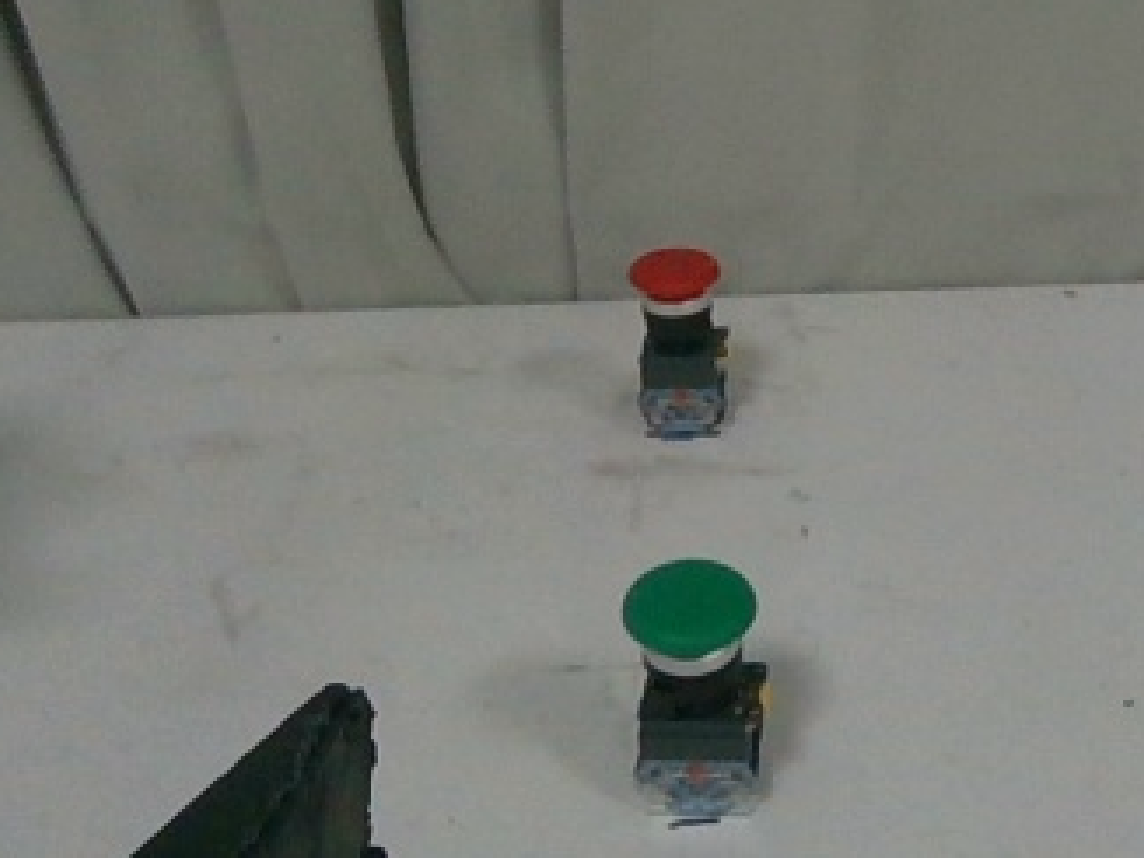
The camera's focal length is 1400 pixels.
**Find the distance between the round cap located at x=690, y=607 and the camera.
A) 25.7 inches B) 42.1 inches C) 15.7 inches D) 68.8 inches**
C

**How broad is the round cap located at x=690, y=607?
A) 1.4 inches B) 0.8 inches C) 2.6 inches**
A

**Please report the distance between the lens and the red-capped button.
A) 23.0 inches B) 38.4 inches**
A

